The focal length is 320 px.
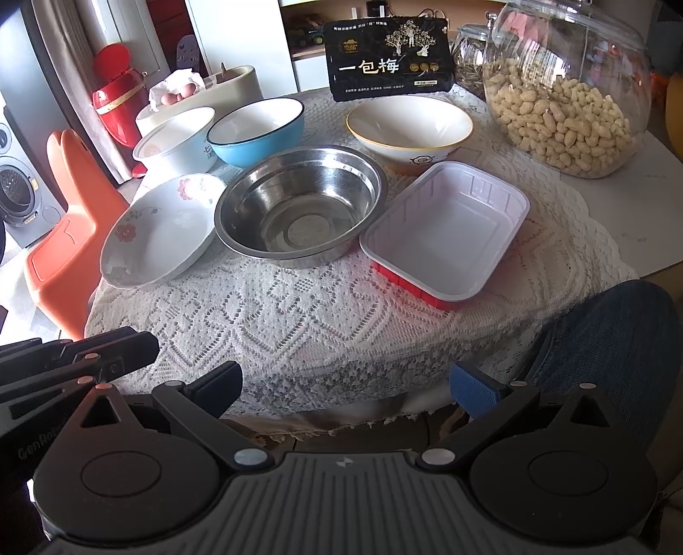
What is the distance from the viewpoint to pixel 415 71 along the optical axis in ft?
1.620

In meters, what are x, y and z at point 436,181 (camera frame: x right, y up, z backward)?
(0.103, 0.120, -0.334)

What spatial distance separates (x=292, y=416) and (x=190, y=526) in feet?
0.920

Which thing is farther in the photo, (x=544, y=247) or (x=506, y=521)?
(x=544, y=247)

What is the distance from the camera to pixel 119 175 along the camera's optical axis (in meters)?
1.276

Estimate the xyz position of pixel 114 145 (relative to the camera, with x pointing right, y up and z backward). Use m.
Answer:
(-1.128, 0.695, -1.132)

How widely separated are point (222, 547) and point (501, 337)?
279 millimetres

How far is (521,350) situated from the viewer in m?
0.277

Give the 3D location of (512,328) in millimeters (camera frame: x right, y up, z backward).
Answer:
(151, -37, -259)

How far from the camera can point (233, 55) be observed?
127.0cm

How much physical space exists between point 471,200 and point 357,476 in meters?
0.353

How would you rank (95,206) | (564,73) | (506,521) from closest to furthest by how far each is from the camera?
1. (506,521)
2. (564,73)
3. (95,206)

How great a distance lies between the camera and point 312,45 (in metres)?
1.416

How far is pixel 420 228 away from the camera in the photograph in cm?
32.3

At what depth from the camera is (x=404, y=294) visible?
28.2 centimetres

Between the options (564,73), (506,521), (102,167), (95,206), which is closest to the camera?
(506,521)

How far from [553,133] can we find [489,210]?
6.04 inches

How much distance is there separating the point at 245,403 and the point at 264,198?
22.6 cm

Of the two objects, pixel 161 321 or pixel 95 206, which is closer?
pixel 161 321

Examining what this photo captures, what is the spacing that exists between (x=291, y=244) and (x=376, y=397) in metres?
0.178

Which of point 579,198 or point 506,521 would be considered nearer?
point 506,521

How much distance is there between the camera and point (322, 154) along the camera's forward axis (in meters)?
0.337

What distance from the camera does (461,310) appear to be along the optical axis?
0.865 feet
